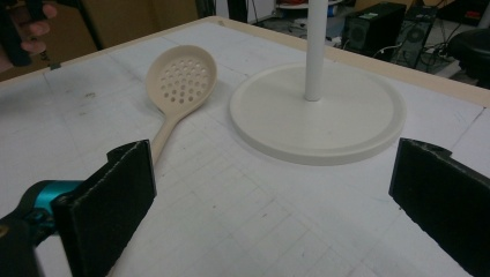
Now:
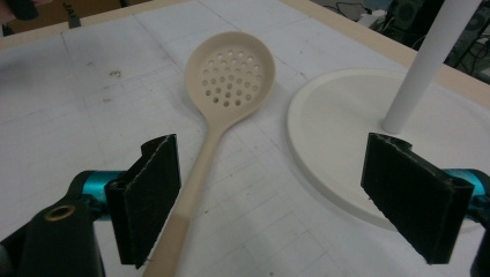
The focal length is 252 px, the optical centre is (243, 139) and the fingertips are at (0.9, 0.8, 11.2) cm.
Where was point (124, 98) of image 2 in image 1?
[97, 110]
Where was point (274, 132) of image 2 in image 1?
[221, 115]
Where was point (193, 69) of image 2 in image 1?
[153, 79]
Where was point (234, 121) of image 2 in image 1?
[187, 111]
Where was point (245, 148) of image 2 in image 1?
[197, 129]
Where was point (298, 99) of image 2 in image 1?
[240, 90]
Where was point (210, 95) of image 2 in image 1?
[168, 96]
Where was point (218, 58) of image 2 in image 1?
[173, 68]
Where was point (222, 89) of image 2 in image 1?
[177, 90]
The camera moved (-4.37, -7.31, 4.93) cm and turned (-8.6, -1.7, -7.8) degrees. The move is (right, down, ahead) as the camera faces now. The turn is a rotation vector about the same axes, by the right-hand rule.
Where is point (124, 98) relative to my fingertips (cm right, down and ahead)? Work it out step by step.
Same point in image 1: (97, 110)
Lens distortion: small
Corrected for the turn = (97, 110) rotated by (8.6, 1.7, 7.8) degrees = (110, 52)
Disparity in y = 52 - 98 = -46 px
Pixels from centre = 52 - 139 = -87 px
Depth = (focal length * move down - pixels from centre * move ahead) / disparity = (252 * (-7.31) - (-87) * 4.93) / (-46) = (-1842.12 - (-428.91)) / (-46) = -1413.21 / (-46) = 30.7 cm
Right of the camera ≈ -14.7 cm
Down from the camera ≈ -5.0 cm
From the fingertips = (right, down, depth) - fingertips = (-14.7, -5.0, 30.7) - (0.9, 0.8, 11.2) = (-15.6, -5.8, 19.5) cm
Would the fingertips close on that exact spot? no
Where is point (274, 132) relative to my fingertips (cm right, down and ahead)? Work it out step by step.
Same point in image 1: (221, 115)
Lens distortion: small
Corrected for the turn = (221, 115) rotated by (8.6, 1.7, 7.8) degrees = (234, 74)
Disparity in y = 74 - 132 = -58 px
Pixels from centre = 74 - 139 = -65 px
Depth = (focal length * move down - pixels from centre * move ahead) / disparity = (252 * (-7.31) - (-65) * 4.93) / (-58) = (-1842.12 - (-320.45)) / (-58) = -1521.67 / (-58) = 26.2 cm
Right of the camera = (x - centre x) * depth / focal length = (274 - 243) * 26.2 / 252 = 3.2 cm
Down from the camera = (y - centre y) * depth / focal length = (132 - 139) * 26.2 / 252 = -0.7 cm
From the fingertips = (right, down, depth) - fingertips = (3.2, -0.7, 26.2) - (0.9, 0.8, 11.2) = (2.3, -1.5, 15.0) cm
Would the fingertips close on that exact spot? no
